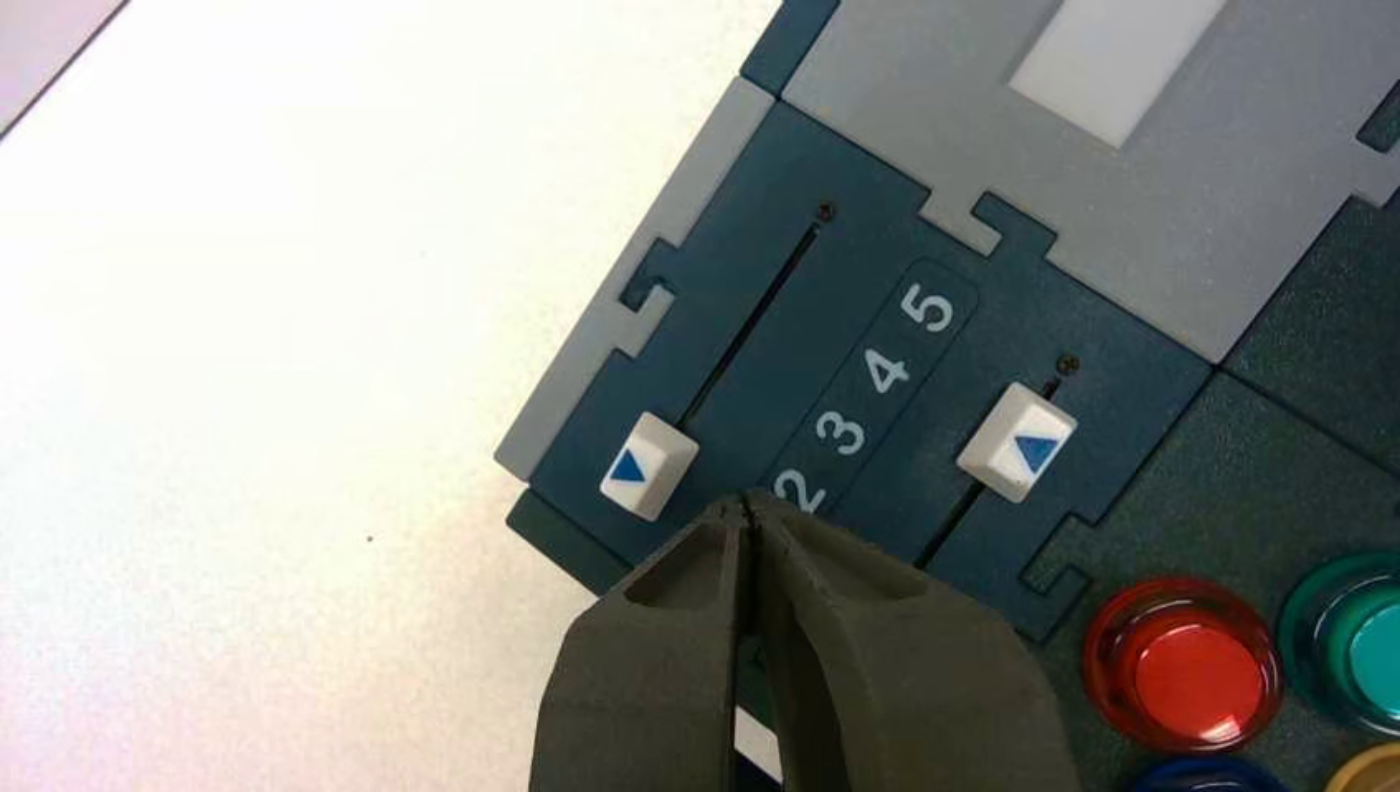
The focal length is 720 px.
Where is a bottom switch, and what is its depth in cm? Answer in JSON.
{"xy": [657, 452], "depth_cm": 14.3}
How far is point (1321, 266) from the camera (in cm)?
13.0
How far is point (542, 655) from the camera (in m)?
0.249
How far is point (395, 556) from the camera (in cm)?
25.8
